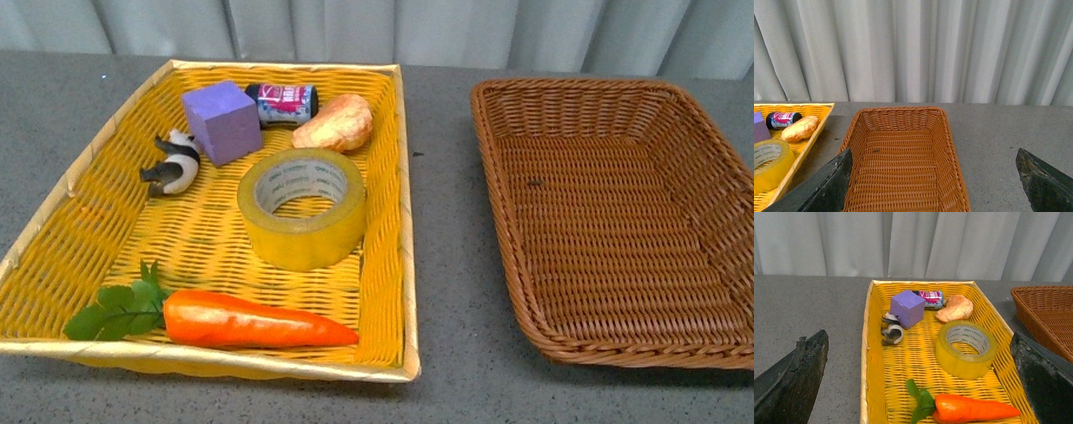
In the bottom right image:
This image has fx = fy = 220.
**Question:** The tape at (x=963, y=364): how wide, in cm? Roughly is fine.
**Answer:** 10

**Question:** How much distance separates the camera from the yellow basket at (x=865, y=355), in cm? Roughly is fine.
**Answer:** 35

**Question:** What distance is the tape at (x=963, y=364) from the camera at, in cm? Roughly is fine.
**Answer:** 38

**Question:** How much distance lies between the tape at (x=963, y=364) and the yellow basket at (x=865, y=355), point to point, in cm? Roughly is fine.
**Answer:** 17

